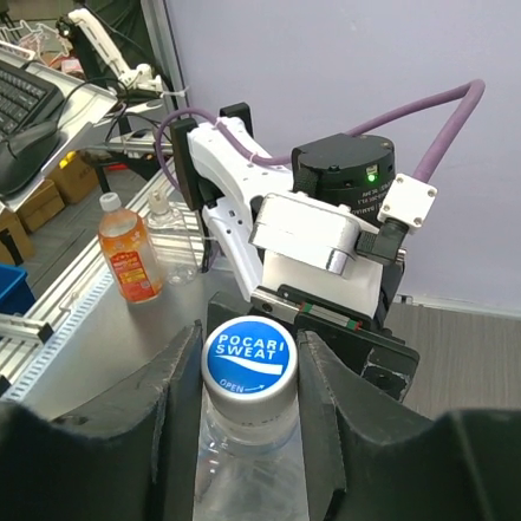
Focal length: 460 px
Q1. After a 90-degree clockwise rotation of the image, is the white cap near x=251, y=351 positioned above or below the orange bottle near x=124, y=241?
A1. Below.

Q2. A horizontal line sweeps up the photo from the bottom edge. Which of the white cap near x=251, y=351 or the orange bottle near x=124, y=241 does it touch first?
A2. The white cap.

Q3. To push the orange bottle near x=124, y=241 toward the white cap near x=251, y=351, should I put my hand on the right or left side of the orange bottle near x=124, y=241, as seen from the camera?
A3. Left.

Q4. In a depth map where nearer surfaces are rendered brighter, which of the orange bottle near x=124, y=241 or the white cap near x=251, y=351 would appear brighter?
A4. The white cap.

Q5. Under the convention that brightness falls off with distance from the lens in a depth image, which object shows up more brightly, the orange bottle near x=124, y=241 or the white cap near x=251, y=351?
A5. The white cap.

